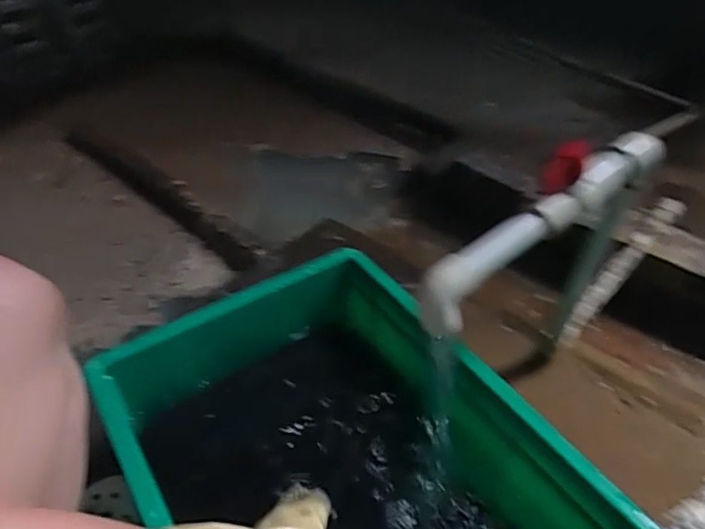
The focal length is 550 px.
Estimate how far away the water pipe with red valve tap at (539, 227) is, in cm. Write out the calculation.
Edge pixels: (420, 321), (665, 151)
Real size ≈ 26.3 cm
Apparent size = sqrt((665 - 420)^2 + (321 - 151)^2) = 298 px
Distance from the camera = focal length * real size / apparent size = 550 * 26.3 / 298 = 48.5 cm
